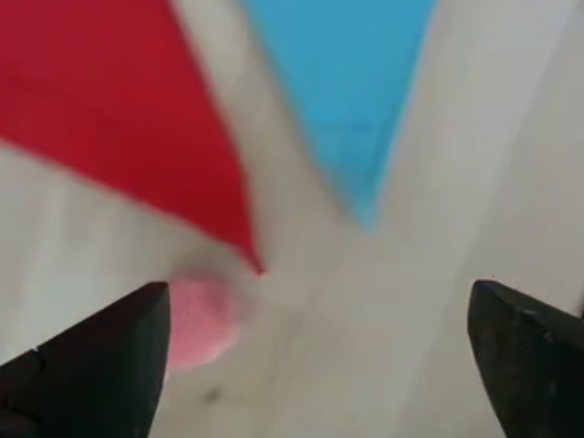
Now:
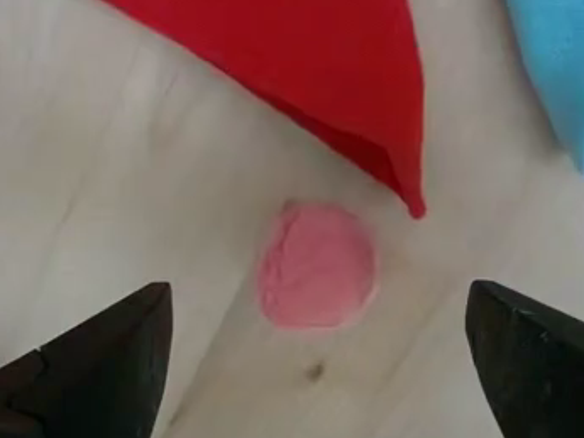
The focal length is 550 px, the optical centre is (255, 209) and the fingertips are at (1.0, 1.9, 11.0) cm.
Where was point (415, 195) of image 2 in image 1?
[253, 259]
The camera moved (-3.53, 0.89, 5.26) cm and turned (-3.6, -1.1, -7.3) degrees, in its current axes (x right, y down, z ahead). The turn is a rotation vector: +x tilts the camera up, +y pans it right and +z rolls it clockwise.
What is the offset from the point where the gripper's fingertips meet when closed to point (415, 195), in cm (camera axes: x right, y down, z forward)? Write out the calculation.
Match in image 1: (253, 259)
Lens distortion: small
Without the rotation = (253, 259) rotated by (3.6, 1.1, 7.3) degrees = (259, 224)
Shift in x = 259 - 415 = -156 px
Pixels from centre = 259 - 255 = 4 px
Depth = (focal length * move right - pixels from centre * move ahead) / shift = (550 * (-3.53) - 4 * 5.26) / (-156) = (-1941.5 - 21.04) / (-156) = -1962.54 / (-156) = 12.6 cm
Right of the camera = (x - centre x) * depth / focal length = (415 - 255) * 12.6 / 550 = 3.7 cm
Down from the camera = (y - centre y) * depth / focal length = (195 - 209) * 12.6 / 550 = -0.3 cm
From the fingertips = (right, down, depth) - fingertips = (3.7, -0.3, 12.6) - (1.0, 1.9, 11.0) = (2.7, -2.2, 1.6) cm
Would closing now pinch that exact spot? no
